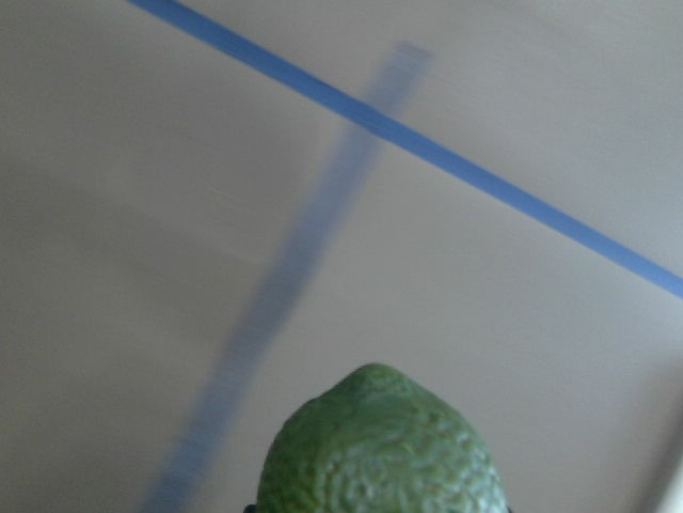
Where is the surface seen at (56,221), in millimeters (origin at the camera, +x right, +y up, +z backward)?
(-115, 15, -200)

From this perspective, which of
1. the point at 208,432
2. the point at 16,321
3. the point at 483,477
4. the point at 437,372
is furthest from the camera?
the point at 437,372

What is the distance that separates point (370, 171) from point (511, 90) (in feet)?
0.26

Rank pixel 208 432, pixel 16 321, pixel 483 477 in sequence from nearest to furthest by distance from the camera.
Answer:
pixel 483 477
pixel 16 321
pixel 208 432

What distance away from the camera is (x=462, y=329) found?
0.800 feet

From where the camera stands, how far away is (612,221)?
10.14 inches

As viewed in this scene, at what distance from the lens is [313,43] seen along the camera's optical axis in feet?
0.70

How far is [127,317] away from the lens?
210mm

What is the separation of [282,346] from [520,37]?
182 mm

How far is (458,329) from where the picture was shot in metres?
0.24

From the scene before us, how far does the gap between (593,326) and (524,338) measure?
4.0 centimetres

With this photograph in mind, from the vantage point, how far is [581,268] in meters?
0.26

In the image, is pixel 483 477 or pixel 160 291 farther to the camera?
pixel 160 291

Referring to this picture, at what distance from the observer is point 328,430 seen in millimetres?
118

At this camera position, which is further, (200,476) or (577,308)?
(577,308)

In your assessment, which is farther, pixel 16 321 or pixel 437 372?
pixel 437 372

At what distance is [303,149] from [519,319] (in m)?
0.14

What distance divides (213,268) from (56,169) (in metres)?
0.07

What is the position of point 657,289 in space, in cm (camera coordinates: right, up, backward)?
(17.1, -1.6, -26.9)

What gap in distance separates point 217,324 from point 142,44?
4.73 inches

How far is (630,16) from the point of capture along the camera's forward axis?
24.7cm

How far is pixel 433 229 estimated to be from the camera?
23.5 centimetres

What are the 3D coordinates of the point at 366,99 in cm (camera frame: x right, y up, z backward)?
(1.1, 7.1, -22.0)
